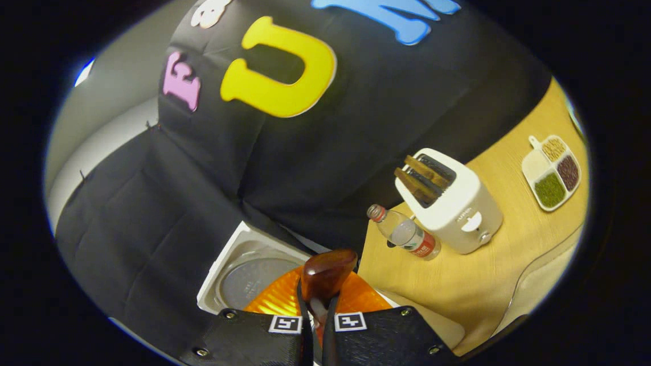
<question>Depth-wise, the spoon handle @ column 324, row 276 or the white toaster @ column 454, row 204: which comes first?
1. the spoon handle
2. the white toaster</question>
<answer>1</answer>
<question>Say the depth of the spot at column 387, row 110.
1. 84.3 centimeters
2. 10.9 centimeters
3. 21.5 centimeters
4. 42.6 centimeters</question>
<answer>4</answer>
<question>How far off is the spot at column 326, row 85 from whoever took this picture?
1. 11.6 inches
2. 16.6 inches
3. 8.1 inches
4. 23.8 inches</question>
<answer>2</answer>
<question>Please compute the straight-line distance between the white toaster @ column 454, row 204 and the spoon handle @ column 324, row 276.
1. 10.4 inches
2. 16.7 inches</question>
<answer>1</answer>
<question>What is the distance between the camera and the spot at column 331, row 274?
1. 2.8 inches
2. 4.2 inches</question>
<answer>1</answer>
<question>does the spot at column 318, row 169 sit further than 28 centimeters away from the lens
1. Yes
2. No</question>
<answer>1</answer>
